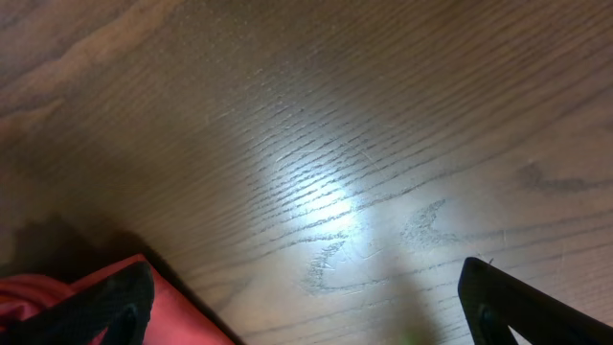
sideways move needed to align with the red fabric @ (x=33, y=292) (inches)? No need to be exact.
Around 8 in to the left.

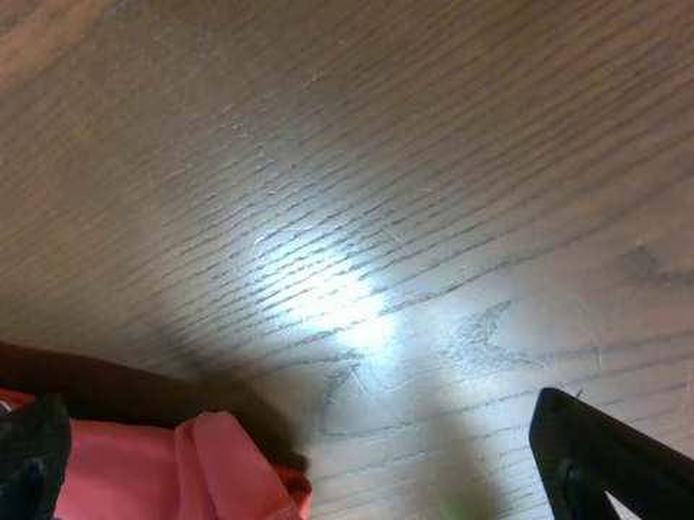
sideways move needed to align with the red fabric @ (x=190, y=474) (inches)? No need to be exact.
Around 2 in to the left.

